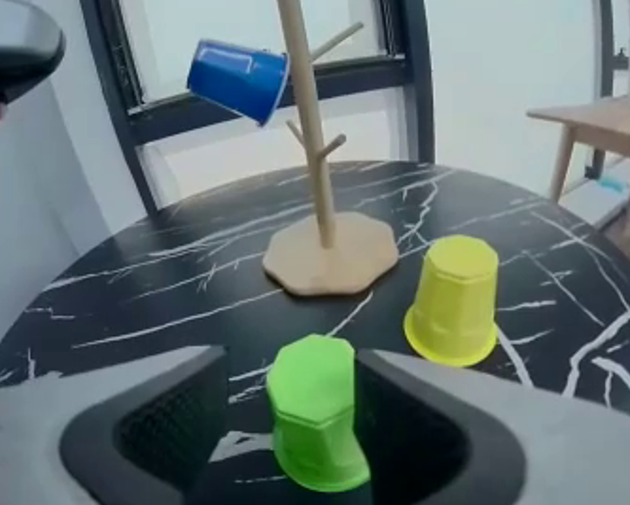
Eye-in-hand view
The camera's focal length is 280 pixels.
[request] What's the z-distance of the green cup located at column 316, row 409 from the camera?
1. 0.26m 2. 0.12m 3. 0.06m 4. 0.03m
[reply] 2
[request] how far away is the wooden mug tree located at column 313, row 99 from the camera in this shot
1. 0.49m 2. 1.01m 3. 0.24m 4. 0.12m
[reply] 3
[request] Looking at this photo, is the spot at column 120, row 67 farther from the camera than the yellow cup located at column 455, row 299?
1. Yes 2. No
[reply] 1
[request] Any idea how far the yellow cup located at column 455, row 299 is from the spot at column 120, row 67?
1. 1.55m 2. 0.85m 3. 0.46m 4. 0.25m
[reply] 2
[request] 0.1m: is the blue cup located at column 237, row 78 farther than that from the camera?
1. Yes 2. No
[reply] 1
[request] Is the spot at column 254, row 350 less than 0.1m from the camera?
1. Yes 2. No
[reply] 2
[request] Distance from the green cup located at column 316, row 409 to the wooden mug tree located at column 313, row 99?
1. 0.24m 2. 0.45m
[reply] 1
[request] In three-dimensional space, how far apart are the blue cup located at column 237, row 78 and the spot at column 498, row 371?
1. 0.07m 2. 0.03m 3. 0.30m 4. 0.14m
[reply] 3
